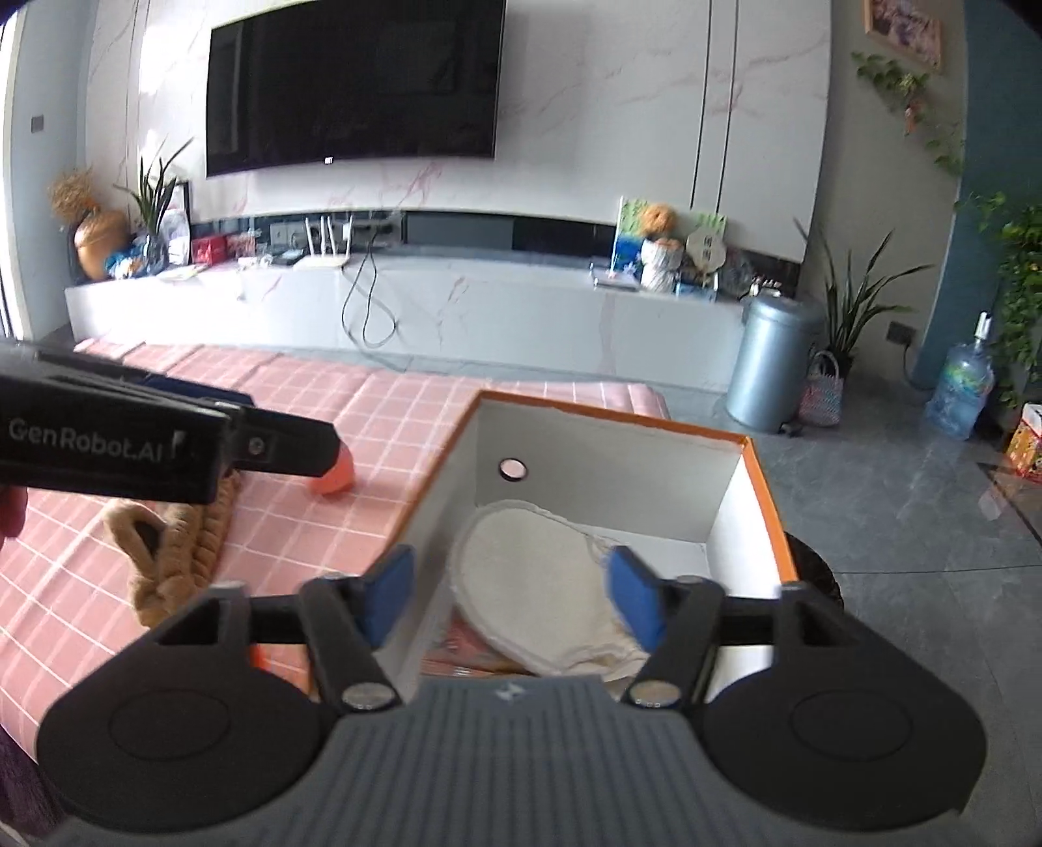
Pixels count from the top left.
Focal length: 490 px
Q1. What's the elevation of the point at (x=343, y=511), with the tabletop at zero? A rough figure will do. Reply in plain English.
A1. Measured up from the tabletop, the point at (x=343, y=511) is at 0 centimeters.

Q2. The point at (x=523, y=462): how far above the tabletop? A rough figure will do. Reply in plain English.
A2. The point at (x=523, y=462) is 6 centimeters above the tabletop.

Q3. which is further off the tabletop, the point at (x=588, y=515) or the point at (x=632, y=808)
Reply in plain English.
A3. The one that's higher is the point at (x=632, y=808).

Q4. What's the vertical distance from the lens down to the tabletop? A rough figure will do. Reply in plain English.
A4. The camera is 27 centimeters above the tabletop.

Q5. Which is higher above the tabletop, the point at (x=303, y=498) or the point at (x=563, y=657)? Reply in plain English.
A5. The one that's higher is the point at (x=563, y=657).

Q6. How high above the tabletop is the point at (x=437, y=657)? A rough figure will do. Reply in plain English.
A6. The point at (x=437, y=657) is 2 centimeters above the tabletop.

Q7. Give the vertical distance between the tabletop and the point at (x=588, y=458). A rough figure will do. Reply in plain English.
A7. Relative to the tabletop, the height of the point at (x=588, y=458) is 7 centimeters.

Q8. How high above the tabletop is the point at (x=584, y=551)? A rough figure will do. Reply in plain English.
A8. Relative to the tabletop, the height of the point at (x=584, y=551) is 5 centimeters.

